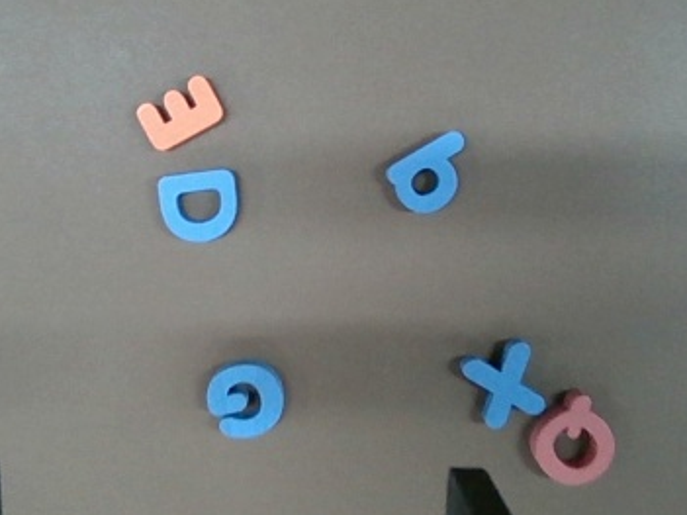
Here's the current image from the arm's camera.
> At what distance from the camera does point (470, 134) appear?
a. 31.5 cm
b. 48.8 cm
a. 31.5 cm
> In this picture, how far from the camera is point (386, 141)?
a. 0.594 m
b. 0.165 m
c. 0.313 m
c. 0.313 m
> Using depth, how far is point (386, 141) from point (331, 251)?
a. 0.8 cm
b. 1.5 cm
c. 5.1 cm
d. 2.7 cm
c. 5.1 cm
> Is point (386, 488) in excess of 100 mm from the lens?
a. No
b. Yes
b. Yes
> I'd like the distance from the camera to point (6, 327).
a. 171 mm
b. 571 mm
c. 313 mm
c. 313 mm
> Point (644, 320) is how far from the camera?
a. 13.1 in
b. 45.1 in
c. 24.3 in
a. 13.1 in
